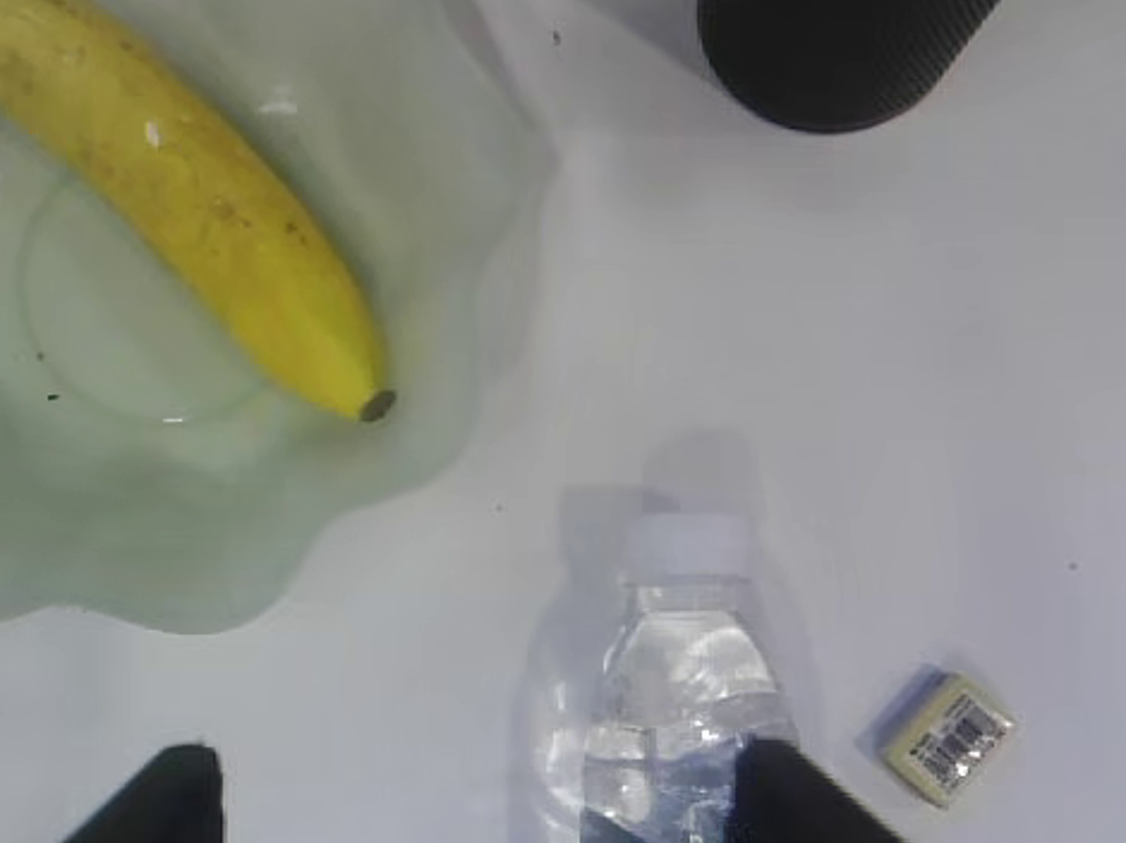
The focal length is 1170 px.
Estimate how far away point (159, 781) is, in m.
0.107
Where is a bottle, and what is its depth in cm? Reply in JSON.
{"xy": [686, 688], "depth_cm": 29.7}
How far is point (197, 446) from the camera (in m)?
0.356
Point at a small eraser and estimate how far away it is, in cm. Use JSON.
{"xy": [937, 748], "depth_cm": 32.5}
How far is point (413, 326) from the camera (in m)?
0.354
